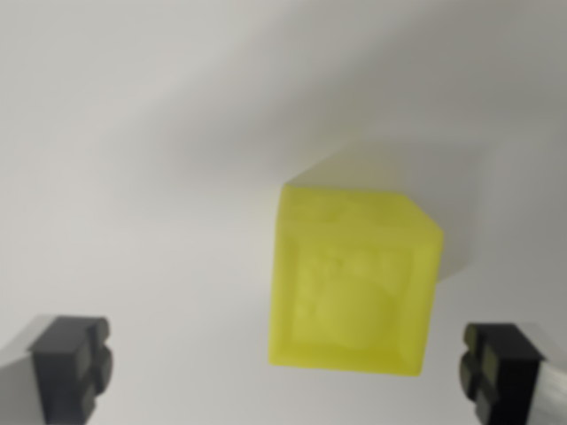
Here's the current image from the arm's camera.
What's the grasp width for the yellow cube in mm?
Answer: 52 mm.
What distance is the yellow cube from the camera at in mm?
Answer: 144 mm.
